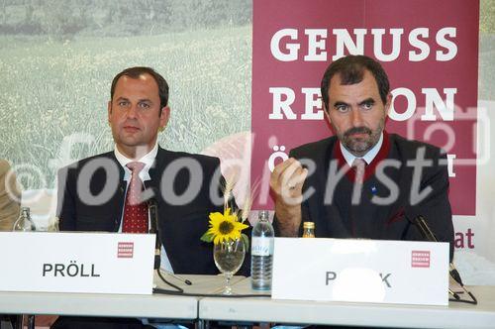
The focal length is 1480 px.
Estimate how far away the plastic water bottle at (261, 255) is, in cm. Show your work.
Edge pixels: (264, 210), (260, 291)
True size across the view ≈ 26.7 cm
Apparent size = √((264 - 260)² + (291 - 210)²) = 81 px
Distance = focal length · true size / apparent size = 1480 · 26.7 / 81 = 487.9 cm
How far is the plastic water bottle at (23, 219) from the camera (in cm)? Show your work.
Edge pixels: (24, 206), (24, 231)
True size across the view ≈ 9.8 cm
Apparent size = 231 - 206 = 25 px
Distance = focal length · true size / apparent size = 1480 · 9.8 / 25 = 580.2 cm
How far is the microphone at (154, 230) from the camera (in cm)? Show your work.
Edge pixels: (150, 201), (159, 269)
True size across the view ≈ 22.7 cm
Apparent size = √((159 - 150)² + (269 - 201)²) = 69 px
Distance = focal length · true size / apparent size = 1480 · 22.7 / 69 = 486.9 cm
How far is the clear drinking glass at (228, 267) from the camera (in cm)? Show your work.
Edge pixels: (220, 242), (232, 294)
True size across the view ≈ 17.3 cm
Apparent size = √((232 - 220)² + (294 - 242)²) = 53 px
Distance = focal length · true size / apparent size = 1480 · 17.3 / 53 = 483.1 cm
